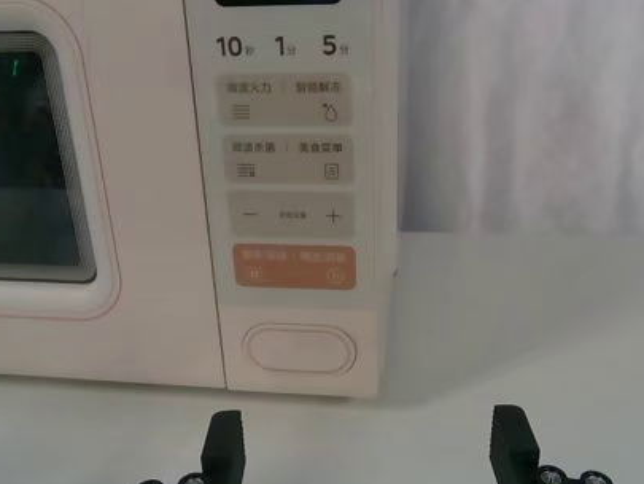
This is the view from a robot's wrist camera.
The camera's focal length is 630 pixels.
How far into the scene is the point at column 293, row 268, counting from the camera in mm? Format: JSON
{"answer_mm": 299}

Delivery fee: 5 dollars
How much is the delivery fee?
5 dollars

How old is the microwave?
Can't tell from the photo.

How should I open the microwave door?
Press the large bottom button gently.

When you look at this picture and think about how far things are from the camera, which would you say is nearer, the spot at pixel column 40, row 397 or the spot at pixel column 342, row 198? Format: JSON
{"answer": "spot at pixel column 342, row 198"}

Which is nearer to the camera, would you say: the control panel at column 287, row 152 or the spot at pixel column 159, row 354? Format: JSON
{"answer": "control panel at column 287, row 152"}

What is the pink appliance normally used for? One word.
Heating

